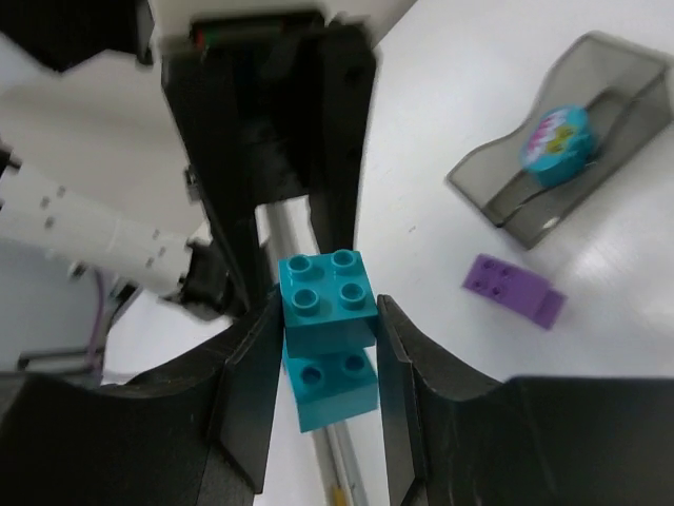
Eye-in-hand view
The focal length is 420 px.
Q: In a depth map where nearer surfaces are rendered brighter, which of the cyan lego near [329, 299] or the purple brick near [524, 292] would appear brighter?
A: The cyan lego.
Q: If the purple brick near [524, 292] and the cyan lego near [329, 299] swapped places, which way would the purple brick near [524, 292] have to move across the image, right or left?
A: Left.
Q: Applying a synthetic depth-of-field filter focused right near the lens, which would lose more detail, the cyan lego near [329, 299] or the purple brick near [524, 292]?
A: The purple brick.
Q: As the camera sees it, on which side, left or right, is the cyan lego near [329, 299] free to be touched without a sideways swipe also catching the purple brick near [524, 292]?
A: Left.
